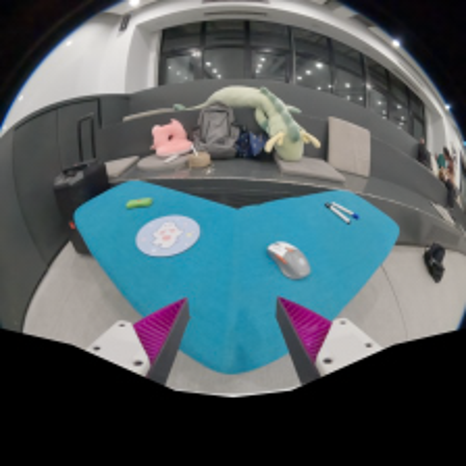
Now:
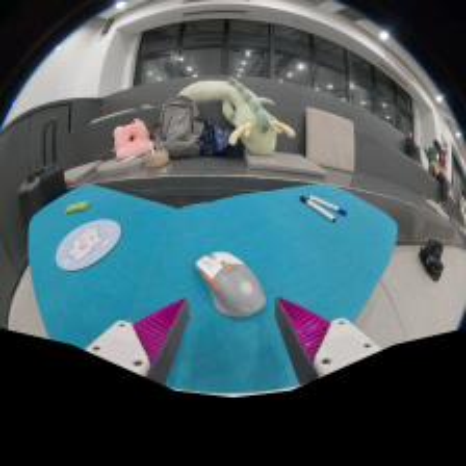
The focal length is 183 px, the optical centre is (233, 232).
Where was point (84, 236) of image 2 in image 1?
[162, 228]
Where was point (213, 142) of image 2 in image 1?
[248, 146]
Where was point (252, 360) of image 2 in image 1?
[307, 302]
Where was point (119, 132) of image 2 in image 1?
[157, 131]
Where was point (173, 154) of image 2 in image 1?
[213, 156]
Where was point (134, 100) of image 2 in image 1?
[163, 100]
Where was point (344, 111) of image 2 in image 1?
[362, 119]
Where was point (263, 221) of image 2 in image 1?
[301, 222]
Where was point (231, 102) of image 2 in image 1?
[264, 111]
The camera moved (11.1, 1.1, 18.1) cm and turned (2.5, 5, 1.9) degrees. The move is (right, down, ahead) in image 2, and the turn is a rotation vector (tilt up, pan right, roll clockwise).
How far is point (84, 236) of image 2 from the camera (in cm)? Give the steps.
In image 1: (162, 228)
Lens distortion: too large to triangulate
Estimated depth ≈ 34.5 cm
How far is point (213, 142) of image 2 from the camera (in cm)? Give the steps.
In image 1: (248, 146)
Lens distortion: too large to triangulate
Estimated depth ≈ 107.9 cm
